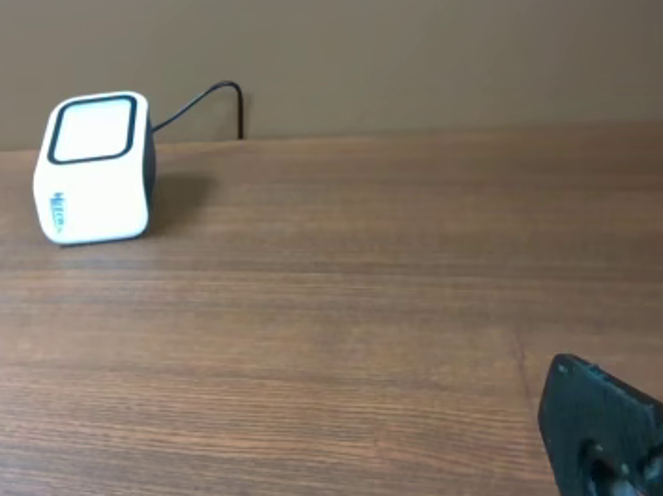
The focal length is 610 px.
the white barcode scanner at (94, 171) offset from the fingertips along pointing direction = 14.2 in
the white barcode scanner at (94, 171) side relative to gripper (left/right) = left
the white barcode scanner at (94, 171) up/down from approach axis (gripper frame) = down: 5.4 in
